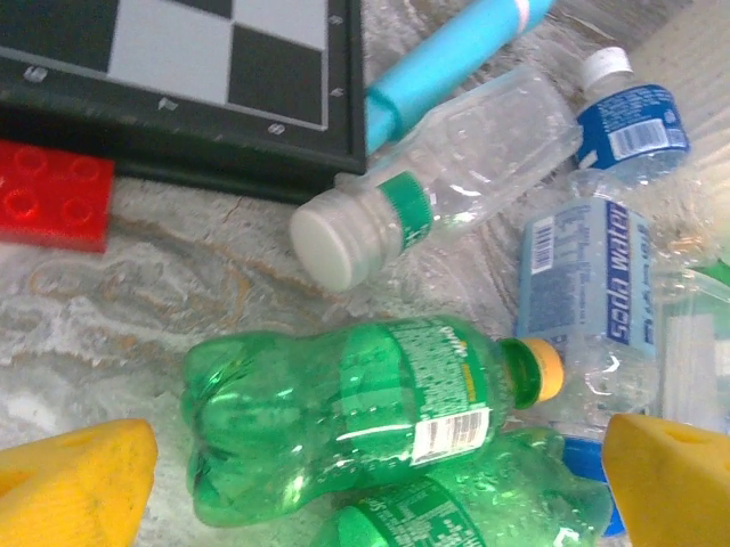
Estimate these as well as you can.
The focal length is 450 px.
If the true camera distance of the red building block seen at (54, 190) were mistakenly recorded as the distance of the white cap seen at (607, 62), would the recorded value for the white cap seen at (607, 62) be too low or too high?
too low
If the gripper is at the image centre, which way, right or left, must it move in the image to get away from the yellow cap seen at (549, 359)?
left
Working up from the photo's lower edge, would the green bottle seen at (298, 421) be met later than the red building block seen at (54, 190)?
no
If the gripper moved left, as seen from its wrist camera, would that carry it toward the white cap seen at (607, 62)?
no
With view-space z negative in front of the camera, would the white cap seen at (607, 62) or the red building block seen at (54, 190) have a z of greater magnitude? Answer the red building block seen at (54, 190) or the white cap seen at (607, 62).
the white cap
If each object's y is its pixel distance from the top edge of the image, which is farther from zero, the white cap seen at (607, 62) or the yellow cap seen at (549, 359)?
the yellow cap
